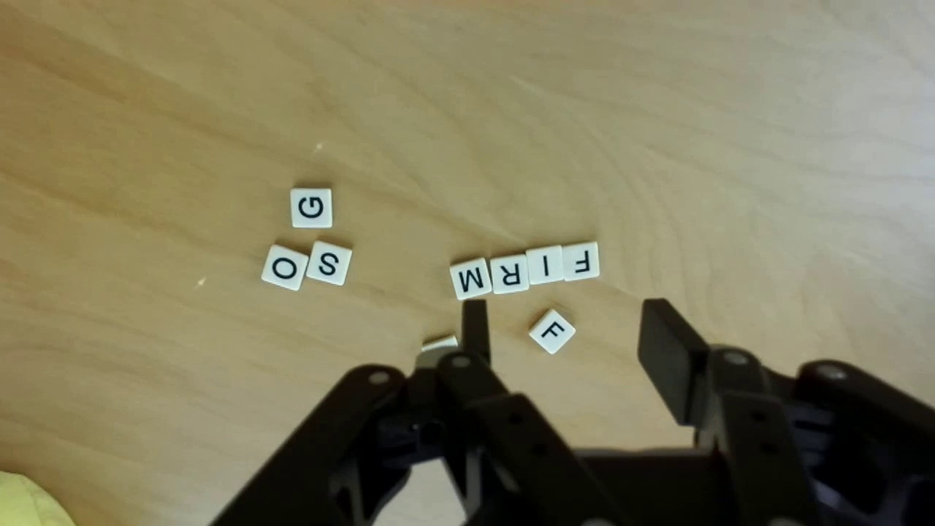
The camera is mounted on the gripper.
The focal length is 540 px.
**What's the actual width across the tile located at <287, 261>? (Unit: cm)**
1.9 centimeters

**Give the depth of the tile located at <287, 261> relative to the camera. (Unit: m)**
0.262 meters

